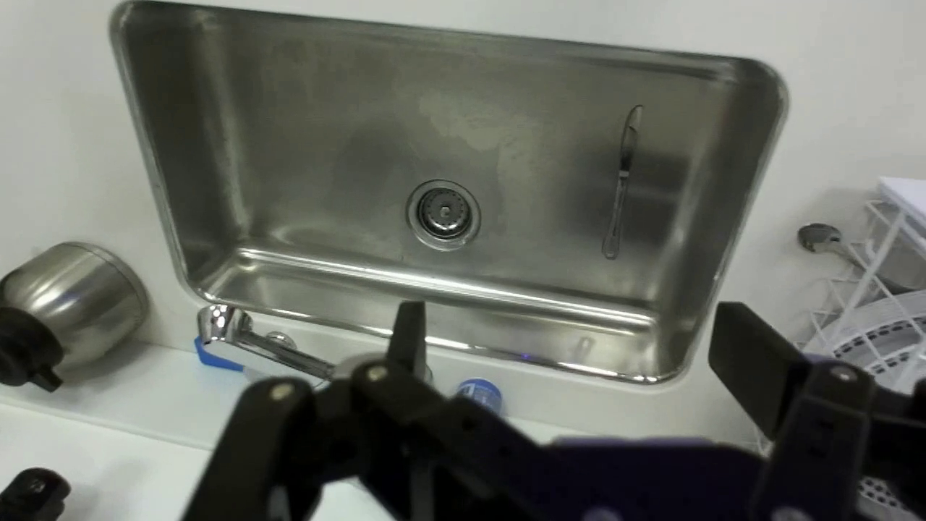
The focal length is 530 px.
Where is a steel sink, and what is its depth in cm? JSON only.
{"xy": [347, 137], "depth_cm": 75.2}
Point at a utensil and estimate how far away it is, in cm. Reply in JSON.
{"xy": [820, 237], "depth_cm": 54.5}
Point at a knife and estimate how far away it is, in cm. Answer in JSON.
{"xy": [622, 181], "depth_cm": 69.9}
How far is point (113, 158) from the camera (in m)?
0.690
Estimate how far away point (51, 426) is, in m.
0.737
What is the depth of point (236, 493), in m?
0.082
